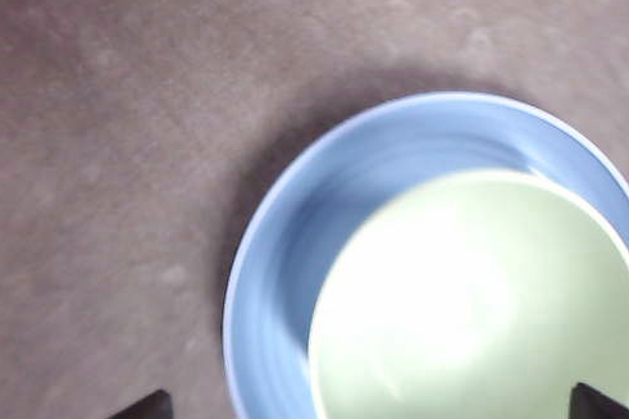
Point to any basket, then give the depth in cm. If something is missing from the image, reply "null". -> null
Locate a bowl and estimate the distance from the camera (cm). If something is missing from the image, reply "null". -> <479, 340>, 27.9 centimeters
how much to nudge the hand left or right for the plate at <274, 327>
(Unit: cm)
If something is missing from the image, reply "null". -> left 4.3 centimeters
